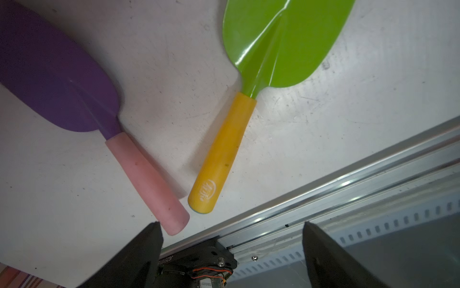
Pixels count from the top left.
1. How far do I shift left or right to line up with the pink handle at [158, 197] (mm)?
65 left
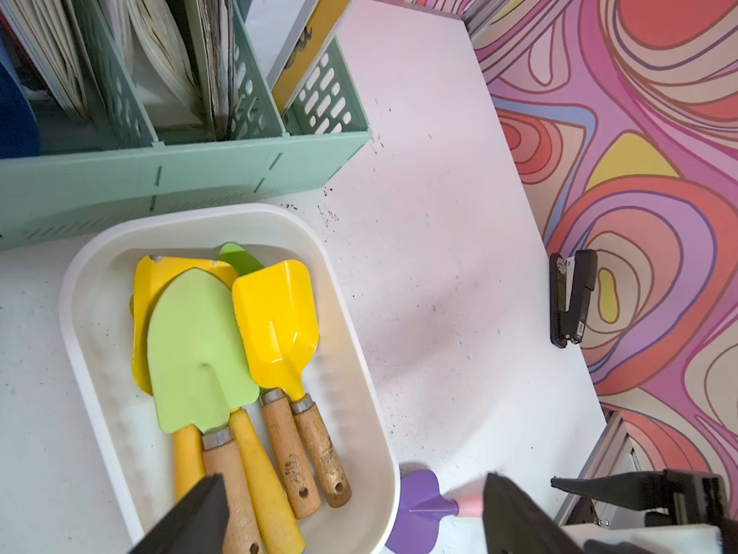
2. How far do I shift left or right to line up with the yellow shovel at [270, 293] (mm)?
62 left
